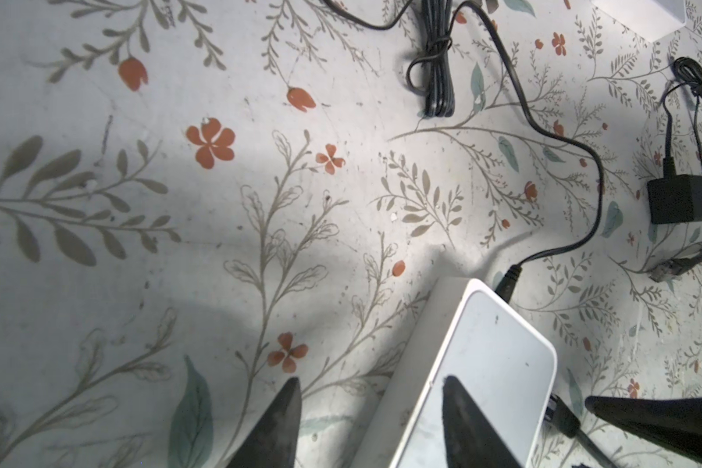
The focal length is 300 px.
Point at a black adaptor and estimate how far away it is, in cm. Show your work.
Pixel: (682, 197)
Endpoints: (681, 174), (685, 221)
Size in pixels = sqrt((685 - 681)**2 + (221 - 174)**2) = 47 px
Physical size ~ 3.4 cm
Depth = focal length * physical size / size in pixels = 300 * 3.4 / 47 = 21.7 cm
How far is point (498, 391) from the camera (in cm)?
13.0
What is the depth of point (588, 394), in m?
0.190
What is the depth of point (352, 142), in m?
0.134
